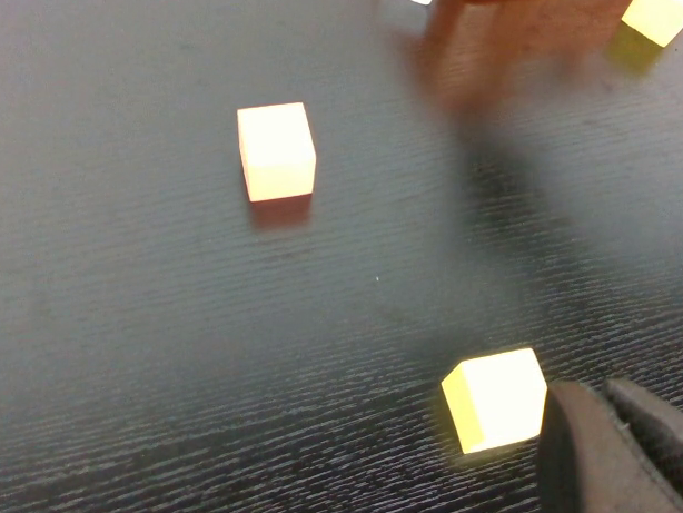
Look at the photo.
For the log: distance between point (505, 473) and point (612, 125)?
1: 24 centimetres
2: 40 centimetres
3: 67 centimetres
Answer: 1: 24 centimetres
From the camera's point of view, is point (231, 260) more than 23 centimetres away?
1: Yes
2: No
Answer: 1: Yes
Looking at this photo, is point (612, 125) or point (414, 432) farther from where the picture was taken?
1: point (414, 432)
2: point (612, 125)
Answer: 2: point (612, 125)
Compared with point (487, 18), is point (609, 344) farther from the camera?
1: No
2: Yes
Answer: 1: No
For point (505, 473) and point (520, 238), whose distance to the camera is larger?
1: point (520, 238)
2: point (505, 473)
Answer: 1: point (520, 238)
